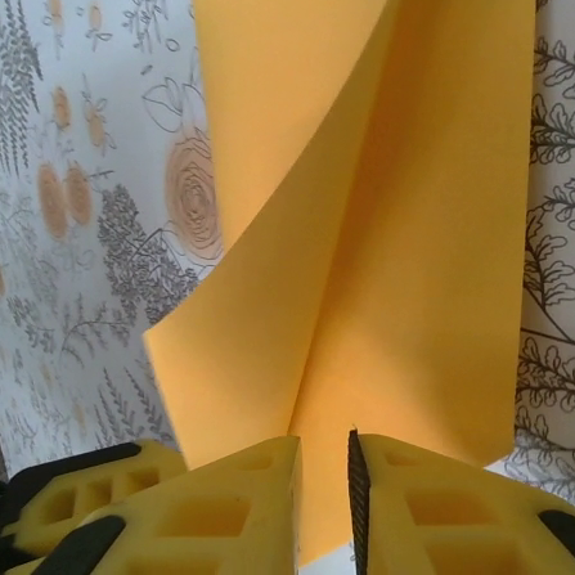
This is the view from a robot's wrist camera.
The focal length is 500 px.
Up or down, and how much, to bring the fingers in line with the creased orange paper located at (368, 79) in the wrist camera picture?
Up by 6.4 cm

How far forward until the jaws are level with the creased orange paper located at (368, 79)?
Roughly 3.2 cm

